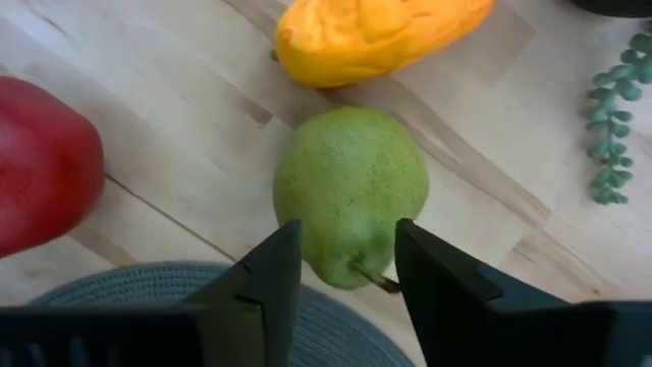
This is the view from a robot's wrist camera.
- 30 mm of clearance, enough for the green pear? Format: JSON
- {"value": false}
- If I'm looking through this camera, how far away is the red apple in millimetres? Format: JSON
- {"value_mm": 135}
